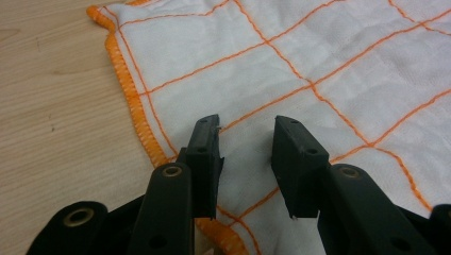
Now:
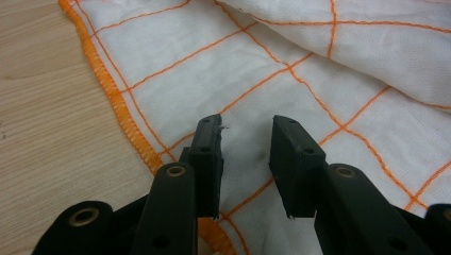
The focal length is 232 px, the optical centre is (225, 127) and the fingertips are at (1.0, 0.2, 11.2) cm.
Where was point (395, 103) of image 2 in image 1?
[427, 125]
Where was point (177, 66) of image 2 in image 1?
[197, 74]
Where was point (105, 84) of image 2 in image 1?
[125, 84]
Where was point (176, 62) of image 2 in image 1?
[196, 69]
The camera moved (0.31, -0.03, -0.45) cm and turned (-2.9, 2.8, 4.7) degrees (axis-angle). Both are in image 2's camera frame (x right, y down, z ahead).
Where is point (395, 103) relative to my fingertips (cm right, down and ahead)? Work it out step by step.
Match in image 1: (427, 125)
Lens distortion: small, but there's too little parallax to triangulate reliably
Depth by eye ≈ 12.6 cm
Right of the camera = (x - centre x) * depth / focal length = (395 - 225) * 12.6 / 232 = 9.2 cm
Down from the camera = (y - centre y) * depth / focal length = (103 - 127) * 12.6 / 232 = -1.3 cm
Offset = (right, down, depth) - fingertips = (9.2, -1.3, 12.6) - (1.0, 0.2, 11.2) = (8.2, -1.5, 1.4) cm
If I closed now, would that point be between the fingertips? no
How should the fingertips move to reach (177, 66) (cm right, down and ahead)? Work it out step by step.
Match in image 1: (197, 74)
Lens distortion: small
Without the rotation = (197, 74) rotated by (2.9, -2.8, -4.7) degrees = (180, 64)
Shift in x = 180 - 177 = 3 px, too small to triangulate
Depth by eye ≈ 13.9 cm
Right of the camera = (x - centre x) * depth / focal length = (177 - 225) * 13.9 / 232 = -2.9 cm
Down from the camera = (y - centre y) * depth / focal length = (66 - 127) * 13.9 / 232 = -3.7 cm
Offset = (right, down, depth) - fingertips = (-2.9, -3.7, 13.9) - (1.0, 0.2, 11.2) = (-3.9, -3.9, 2.7) cm
If I closed now, would that point be between the fingertips? no
